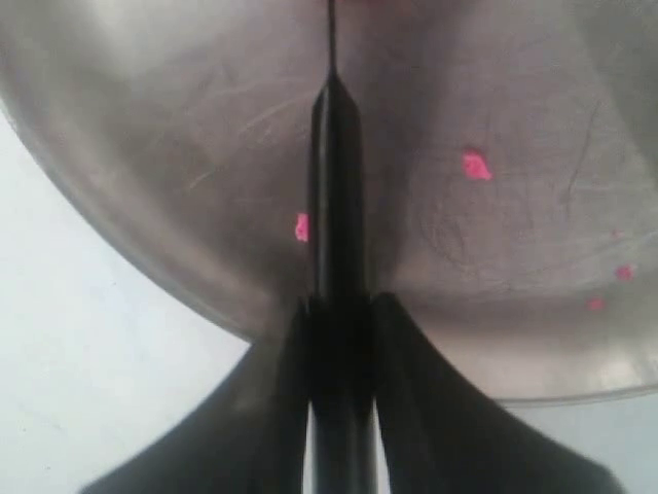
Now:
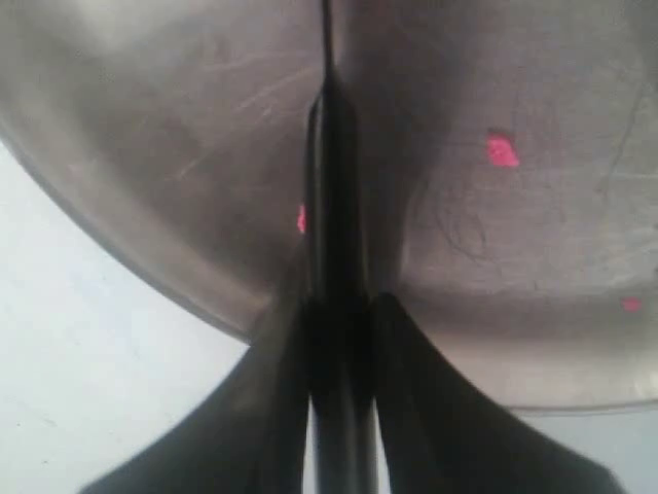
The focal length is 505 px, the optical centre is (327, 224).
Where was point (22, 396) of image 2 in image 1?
[29, 401]
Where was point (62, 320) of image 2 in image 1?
[73, 325]
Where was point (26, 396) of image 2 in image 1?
[33, 401]
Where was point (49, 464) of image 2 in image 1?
[52, 469]
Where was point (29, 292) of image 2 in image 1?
[43, 298]
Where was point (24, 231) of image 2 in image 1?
[42, 239]
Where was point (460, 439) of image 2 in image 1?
on the gripper
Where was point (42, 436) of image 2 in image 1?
[46, 441]
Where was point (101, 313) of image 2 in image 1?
[111, 318]
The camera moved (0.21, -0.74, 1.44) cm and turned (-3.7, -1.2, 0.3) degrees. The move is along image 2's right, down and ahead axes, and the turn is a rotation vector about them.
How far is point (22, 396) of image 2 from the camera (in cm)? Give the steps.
Match in image 1: (29, 401)
Lens distortion: small
Without the rotation = (29, 401) rotated by (3.7, 1.2, -0.3) degrees = (50, 365)
Shift in y = 365 − 396 = -31 px
Pixels from centre = 365 − 224 = 141 px
Depth = (focal length × move down − pixels from centre × move ahead) / shift = (505 × (-0.74) − 141 × 1.44) / (-31) = (-373.7 − 203.04) / (-31) = -576.74 / (-31) = 18.6 cm
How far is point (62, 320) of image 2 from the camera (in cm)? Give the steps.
Match in image 1: (73, 325)
Lens distortion: small
Without the rotation = (73, 325) rotated by (3.7, 1.2, -0.3) degrees = (89, 292)
Shift in y = 292 − 320 = -28 px
Pixels from centre = 292 − 224 = 68 px
Depth = (focal length × move down − pixels from centre × move ahead) / shift = (505 × (-0.74) − 68 × 1.44) / (-28) = (-373.7 − 97.92) / (-28) = -471.62 / (-28) = 16.8 cm
